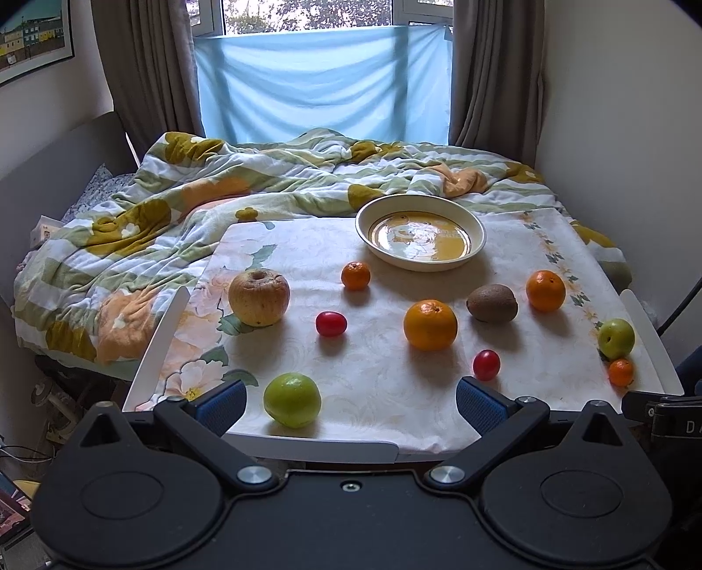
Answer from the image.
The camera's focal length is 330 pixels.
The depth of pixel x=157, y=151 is 98.6 cm.
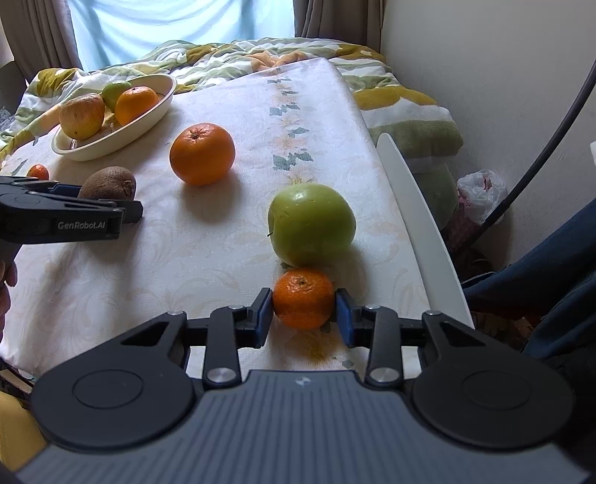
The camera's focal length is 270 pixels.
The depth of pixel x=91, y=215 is 12.9 cm.
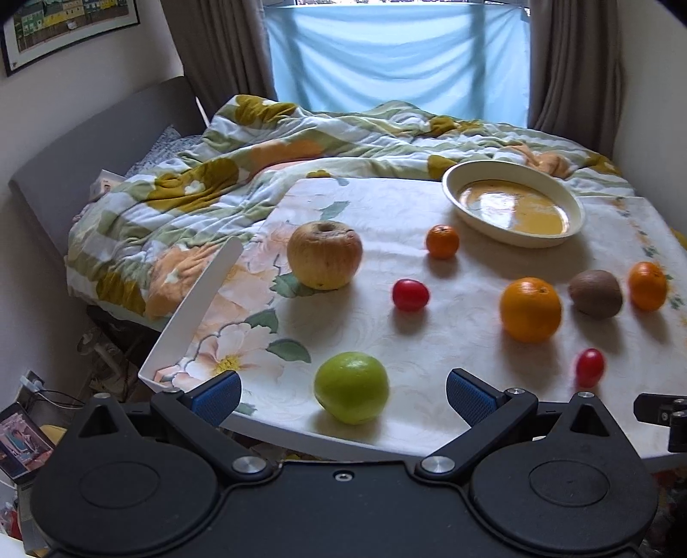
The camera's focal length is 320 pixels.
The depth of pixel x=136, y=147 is 101.5 cm.
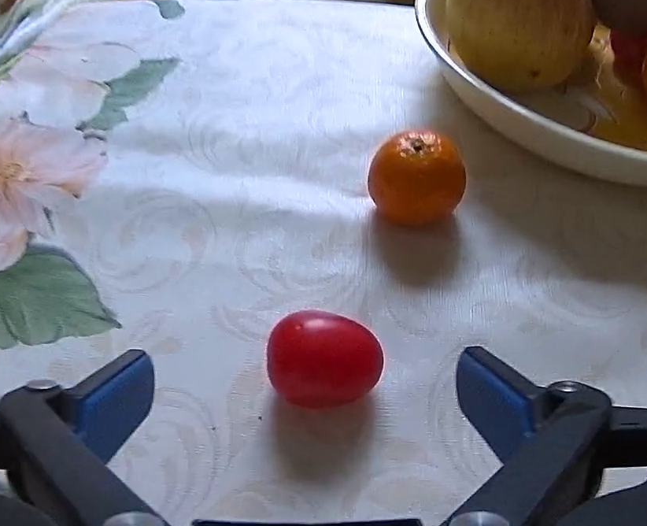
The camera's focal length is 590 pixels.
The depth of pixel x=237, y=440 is 17.1 cm.
